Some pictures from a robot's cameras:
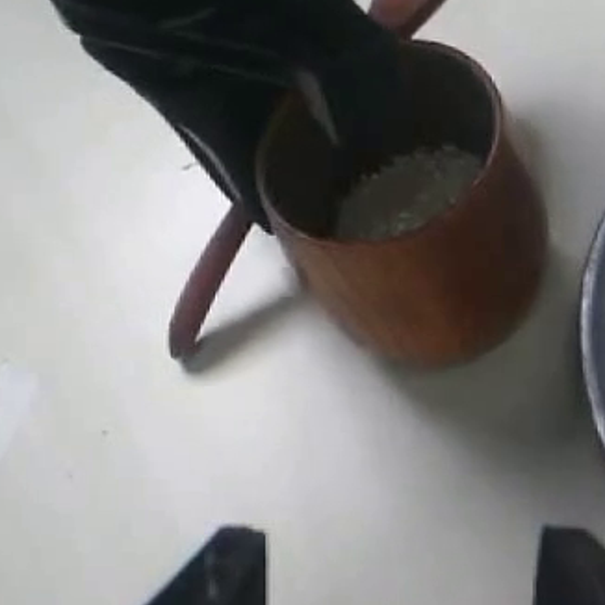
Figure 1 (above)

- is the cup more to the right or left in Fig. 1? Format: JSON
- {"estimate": "right"}
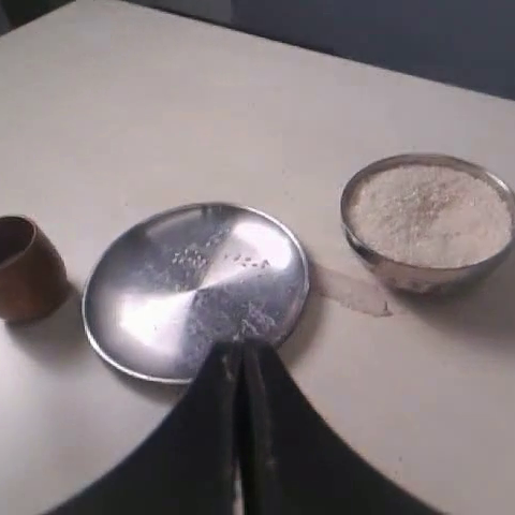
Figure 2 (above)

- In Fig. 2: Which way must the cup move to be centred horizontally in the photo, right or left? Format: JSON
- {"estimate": "right"}
